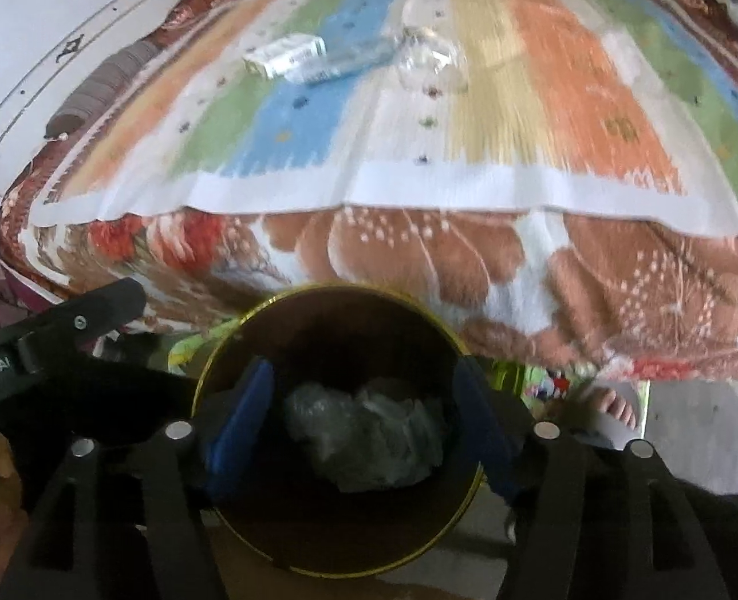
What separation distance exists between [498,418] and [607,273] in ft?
0.61

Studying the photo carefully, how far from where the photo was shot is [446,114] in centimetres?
27.9

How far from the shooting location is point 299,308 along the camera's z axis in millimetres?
317

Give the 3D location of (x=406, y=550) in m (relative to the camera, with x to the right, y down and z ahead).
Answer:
(0.027, 0.181, 0.205)

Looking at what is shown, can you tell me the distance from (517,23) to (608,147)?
28.3cm

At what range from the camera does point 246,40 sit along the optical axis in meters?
0.52

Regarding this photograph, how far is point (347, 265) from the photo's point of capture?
0.27 metres

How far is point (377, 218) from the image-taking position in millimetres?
251

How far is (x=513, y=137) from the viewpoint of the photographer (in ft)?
0.82

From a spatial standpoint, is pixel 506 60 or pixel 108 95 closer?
pixel 506 60

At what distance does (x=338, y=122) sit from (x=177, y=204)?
0.587 feet

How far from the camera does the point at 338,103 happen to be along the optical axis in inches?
12.70

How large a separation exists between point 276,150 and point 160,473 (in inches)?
12.16

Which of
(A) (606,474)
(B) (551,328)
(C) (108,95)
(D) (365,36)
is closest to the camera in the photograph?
(A) (606,474)

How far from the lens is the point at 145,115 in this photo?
1.518 ft

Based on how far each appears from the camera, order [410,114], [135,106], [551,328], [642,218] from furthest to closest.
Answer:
[135,106] > [410,114] > [551,328] > [642,218]

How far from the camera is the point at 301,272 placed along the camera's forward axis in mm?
287

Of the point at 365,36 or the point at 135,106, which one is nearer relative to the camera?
the point at 365,36

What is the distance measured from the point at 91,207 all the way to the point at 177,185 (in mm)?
187

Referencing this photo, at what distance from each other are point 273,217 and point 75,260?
40.3cm

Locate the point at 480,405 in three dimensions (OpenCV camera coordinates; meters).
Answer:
(0.033, 0.032, 0.098)

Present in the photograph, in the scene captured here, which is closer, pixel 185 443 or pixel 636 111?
pixel 185 443

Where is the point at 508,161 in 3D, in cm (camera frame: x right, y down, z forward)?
(10.7, -10.4, 23.8)
